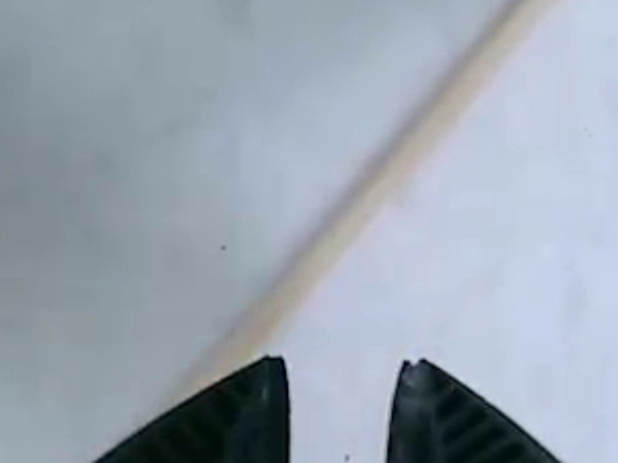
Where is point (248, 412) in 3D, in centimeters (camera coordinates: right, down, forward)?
(-0.8, 2.4, 12.1)

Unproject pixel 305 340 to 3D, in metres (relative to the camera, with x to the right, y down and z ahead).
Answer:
(-0.001, 0.020, 0.171)

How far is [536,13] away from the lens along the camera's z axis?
0.569 ft

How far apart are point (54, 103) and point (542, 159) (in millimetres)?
91

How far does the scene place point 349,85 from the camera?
174 millimetres

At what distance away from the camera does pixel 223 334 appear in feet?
0.56

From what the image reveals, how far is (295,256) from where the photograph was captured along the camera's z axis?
17.2 cm

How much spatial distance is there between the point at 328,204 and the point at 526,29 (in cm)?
4.9

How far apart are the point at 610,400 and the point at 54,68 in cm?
12.0

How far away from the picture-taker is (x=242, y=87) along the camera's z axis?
0.573 feet

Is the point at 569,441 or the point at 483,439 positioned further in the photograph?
the point at 569,441

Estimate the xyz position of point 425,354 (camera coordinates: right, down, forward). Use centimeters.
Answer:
(2.2, 2.3, 17.0)

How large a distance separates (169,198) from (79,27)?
36 millimetres

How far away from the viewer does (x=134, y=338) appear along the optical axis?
0.17 m

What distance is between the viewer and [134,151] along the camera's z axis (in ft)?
0.57

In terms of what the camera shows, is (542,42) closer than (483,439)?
No

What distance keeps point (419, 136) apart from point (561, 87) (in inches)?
1.10

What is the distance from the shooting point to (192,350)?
171mm

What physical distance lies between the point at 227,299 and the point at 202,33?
50 millimetres

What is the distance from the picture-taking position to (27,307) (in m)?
0.17
